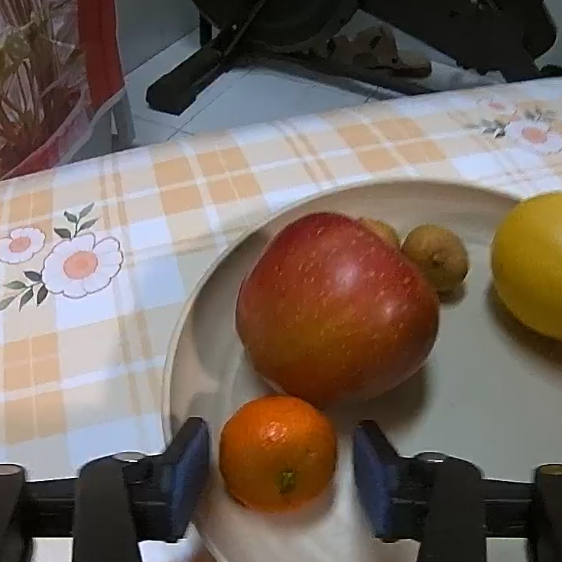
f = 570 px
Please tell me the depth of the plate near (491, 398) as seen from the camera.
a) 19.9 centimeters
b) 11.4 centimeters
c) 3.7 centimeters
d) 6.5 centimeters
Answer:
a
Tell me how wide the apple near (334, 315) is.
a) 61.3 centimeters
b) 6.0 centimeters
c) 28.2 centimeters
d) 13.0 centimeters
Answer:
b
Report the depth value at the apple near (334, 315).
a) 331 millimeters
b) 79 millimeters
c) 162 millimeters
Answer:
c
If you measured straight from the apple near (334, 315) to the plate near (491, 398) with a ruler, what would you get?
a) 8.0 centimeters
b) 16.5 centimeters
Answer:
a
